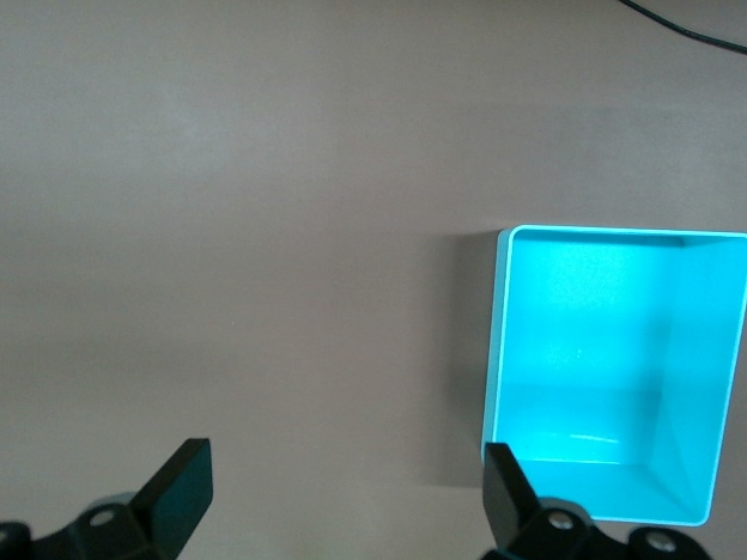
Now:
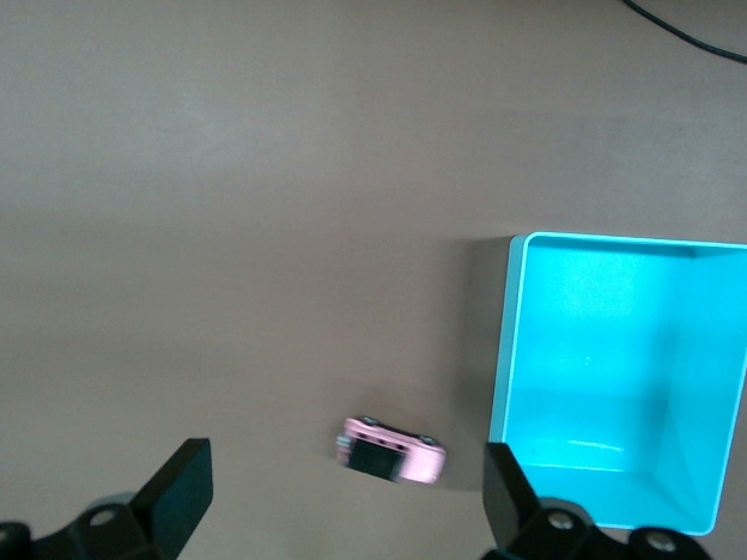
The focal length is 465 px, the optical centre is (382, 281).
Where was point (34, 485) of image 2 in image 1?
[30, 492]
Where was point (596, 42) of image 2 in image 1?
[579, 32]
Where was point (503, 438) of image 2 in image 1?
[494, 433]
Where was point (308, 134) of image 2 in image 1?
[291, 133]
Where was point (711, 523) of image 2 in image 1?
[706, 513]
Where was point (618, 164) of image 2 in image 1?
[604, 155]
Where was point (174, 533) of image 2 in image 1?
on the gripper
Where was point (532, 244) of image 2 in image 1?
[517, 237]
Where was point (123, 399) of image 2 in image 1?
[117, 403]
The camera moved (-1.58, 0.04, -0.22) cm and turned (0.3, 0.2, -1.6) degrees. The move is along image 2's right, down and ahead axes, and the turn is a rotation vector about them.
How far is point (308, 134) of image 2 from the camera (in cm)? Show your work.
Same point in image 1: (291, 133)
Lens distortion: small
Without the rotation = (291, 133) rotated by (-0.3, -0.2, 1.6) degrees = (294, 133)
Disparity in x = 294 - 308 = -14 px
Pixels from centre = 294 - 382 = -88 px
Depth = (focal length * move right - pixels from centre * move ahead) / disparity = (465 * (-1.58) - (-88) * (-0.22)) / (-14) = (-734.7 - 19.36) / (-14) = -754.06 / (-14) = 53.9 cm
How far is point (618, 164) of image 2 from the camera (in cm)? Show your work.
Same point in image 1: (604, 155)
Lens distortion: small
Without the rotation = (604, 155) rotated by (-0.3, -0.2, 1.6) degrees = (605, 164)
Disparity in x = 605 - 618 = -13 px
Pixels from centre = 605 - 382 = 223 px
Depth = (focal length * move right - pixels from centre * move ahead) / disparity = (465 * (-1.58) - 223 * (-0.22)) / (-13) = (-734.7 - (-49.06)) / (-13) = -685.64 / (-13) = 52.7 cm
